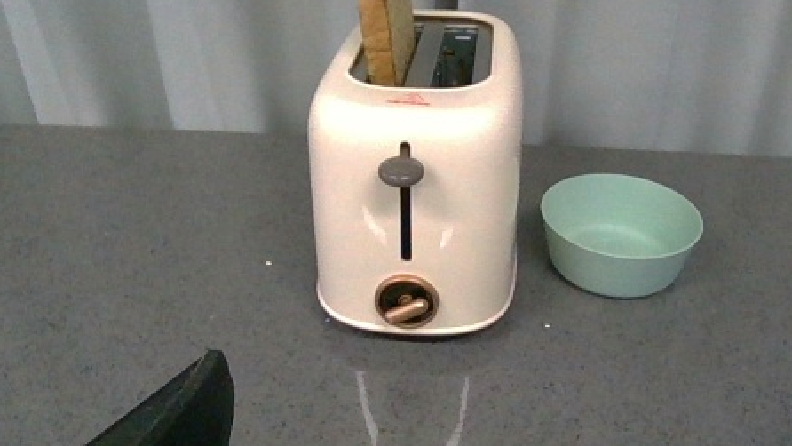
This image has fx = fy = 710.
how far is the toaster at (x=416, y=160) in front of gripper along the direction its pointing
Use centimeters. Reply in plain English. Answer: Measured along the approach axis, the fingertips are short of the toaster at (x=416, y=160) by 27.0 centimeters.
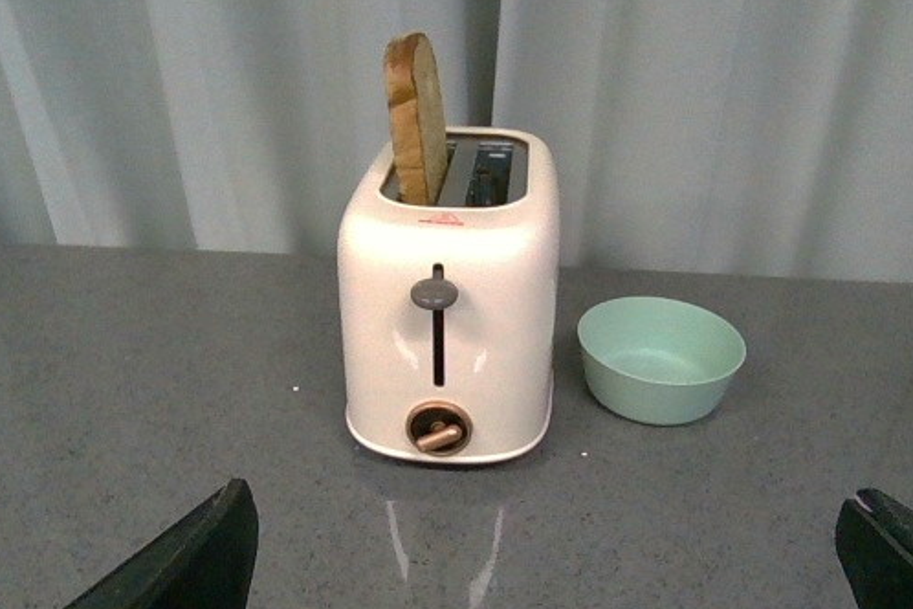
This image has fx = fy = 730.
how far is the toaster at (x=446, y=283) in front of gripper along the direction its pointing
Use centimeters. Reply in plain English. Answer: Measured along the approach axis, the fingertips are short of the toaster at (x=446, y=283) by 26.8 centimeters.
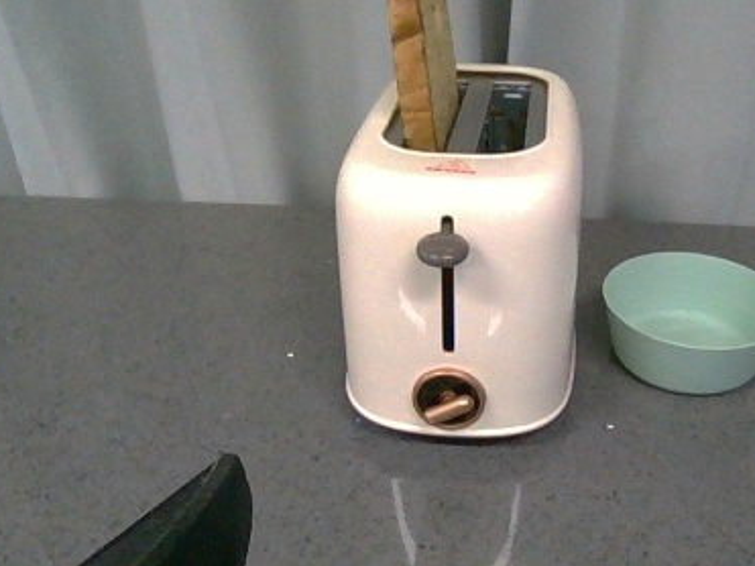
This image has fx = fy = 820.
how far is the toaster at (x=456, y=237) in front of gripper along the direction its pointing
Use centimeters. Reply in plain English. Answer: Measured along the approach axis, the fingertips are short of the toaster at (x=456, y=237) by 26.8 centimeters.
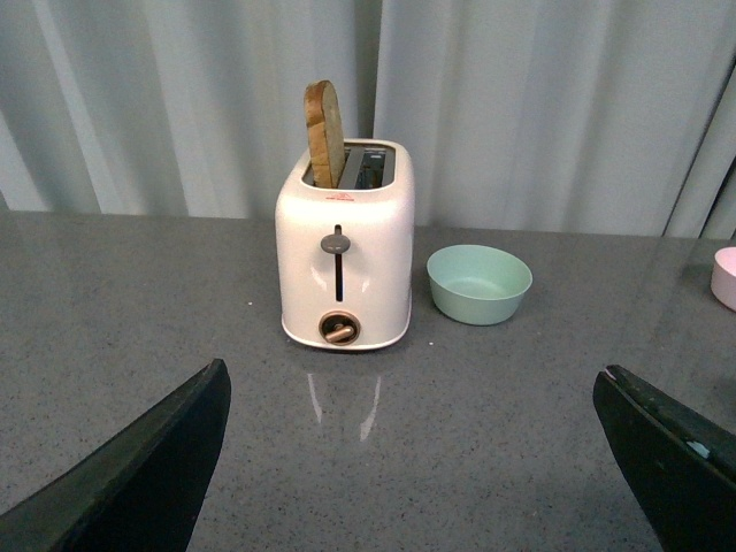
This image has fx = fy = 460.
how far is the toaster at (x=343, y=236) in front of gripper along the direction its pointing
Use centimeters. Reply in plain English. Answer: Measured along the approach axis, the fingertips are short of the toaster at (x=343, y=236) by 26.7 centimeters.
